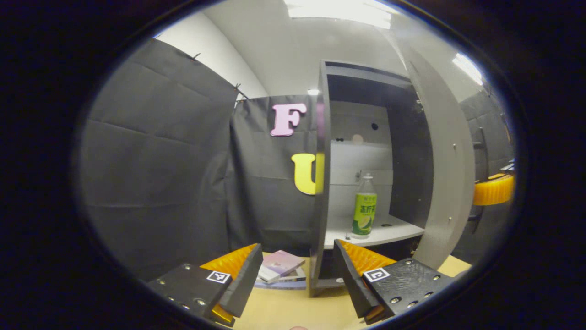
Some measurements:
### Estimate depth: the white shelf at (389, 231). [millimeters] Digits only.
378

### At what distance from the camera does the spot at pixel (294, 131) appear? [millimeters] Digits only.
1081

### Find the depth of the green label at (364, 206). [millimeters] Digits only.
362

